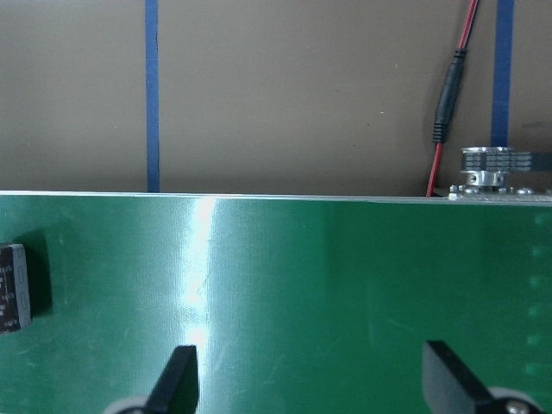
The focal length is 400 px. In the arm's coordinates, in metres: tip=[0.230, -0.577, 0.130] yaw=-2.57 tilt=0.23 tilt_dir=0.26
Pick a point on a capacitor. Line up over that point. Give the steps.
Capacitor: at (14, 284)
Going straight down, the gripper lands at: (325, 307)
Gap right in the image ~ -0.190 m
Gap up in the image ~ 0.011 m
Image right, in the arm's axes = (cos(yaw), sin(yaw)) = (cos(-2.57), sin(-2.57)) = (-0.841, -0.541)
Image up, in the arm's axes = (-sin(yaw), cos(yaw)) = (0.541, -0.841)
Move = gap right * image right + gap up * image up = -0.190 * (-0.841, -0.541) + 0.011 * (0.541, -0.841) = (0.166, 0.094) m
New position = tip + move = (0.230, -0.577) + (0.166, 0.094) = (0.396, -0.483) m
Distance to move = sqrt(0.166**2 + 0.094**2) = 0.191 m
Already lined up (within 0.02 m)? 0.191 >= 0.02, so no
